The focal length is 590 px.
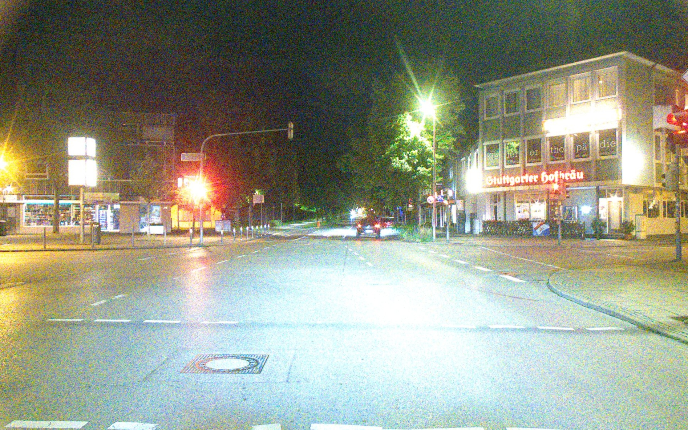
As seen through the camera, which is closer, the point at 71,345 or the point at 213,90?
the point at 71,345

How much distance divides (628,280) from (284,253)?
14.3m

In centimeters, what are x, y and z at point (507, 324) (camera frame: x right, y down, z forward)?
(239, 152, 856)

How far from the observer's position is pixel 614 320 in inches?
350

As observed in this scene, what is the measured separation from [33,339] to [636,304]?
9.07 metres

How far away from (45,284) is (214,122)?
157 feet

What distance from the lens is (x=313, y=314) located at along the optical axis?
9236 mm

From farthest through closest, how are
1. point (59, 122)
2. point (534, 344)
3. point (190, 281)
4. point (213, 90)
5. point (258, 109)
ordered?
point (258, 109) > point (213, 90) > point (59, 122) > point (190, 281) > point (534, 344)

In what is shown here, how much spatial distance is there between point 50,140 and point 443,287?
3632 centimetres

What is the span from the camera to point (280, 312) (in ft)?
30.7

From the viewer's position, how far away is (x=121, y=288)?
40.3 feet

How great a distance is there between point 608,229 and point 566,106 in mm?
7723

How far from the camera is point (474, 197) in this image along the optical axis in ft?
169

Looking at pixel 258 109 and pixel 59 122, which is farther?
pixel 258 109

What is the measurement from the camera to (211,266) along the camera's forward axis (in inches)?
706

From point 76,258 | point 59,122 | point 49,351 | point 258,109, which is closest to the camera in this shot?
point 49,351

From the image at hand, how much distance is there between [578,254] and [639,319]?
16.2 meters

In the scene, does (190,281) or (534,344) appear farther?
(190,281)

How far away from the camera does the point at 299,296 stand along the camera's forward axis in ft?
37.3

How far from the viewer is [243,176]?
59.3 metres

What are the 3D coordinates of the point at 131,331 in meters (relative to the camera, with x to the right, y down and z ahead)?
(-2.78, 1.46, 7.71)

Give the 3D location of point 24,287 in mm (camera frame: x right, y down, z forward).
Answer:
(-7017, 1519, 12982)

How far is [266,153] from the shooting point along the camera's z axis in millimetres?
61011
